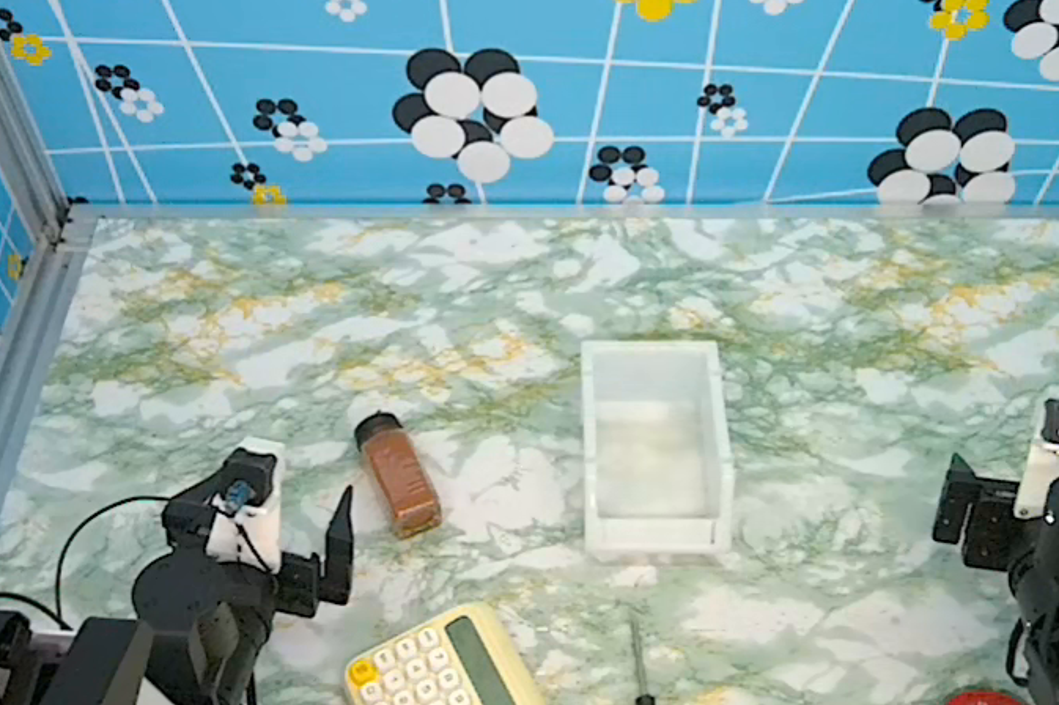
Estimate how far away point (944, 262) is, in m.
1.186
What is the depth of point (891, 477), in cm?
103.0
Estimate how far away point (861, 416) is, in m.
1.067
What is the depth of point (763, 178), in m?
1.247
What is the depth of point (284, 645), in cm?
92.6
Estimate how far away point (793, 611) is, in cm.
93.9
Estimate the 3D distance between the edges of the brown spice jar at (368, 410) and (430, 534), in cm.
12.6
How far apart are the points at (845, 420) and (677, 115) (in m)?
0.353
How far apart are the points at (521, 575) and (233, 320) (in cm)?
39.6
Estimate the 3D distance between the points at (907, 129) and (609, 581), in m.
0.570
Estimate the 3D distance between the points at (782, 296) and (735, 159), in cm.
16.1
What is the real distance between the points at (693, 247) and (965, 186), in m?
0.311
